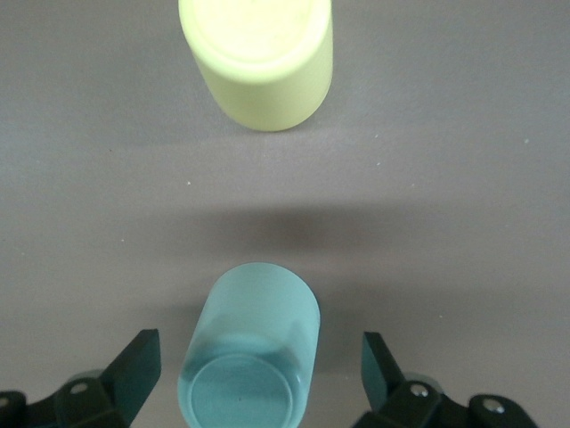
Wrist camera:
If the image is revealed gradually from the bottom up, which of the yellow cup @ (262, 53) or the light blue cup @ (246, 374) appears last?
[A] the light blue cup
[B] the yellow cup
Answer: [B]
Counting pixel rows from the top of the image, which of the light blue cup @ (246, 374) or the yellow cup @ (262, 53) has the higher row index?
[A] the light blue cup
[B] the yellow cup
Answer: [A]
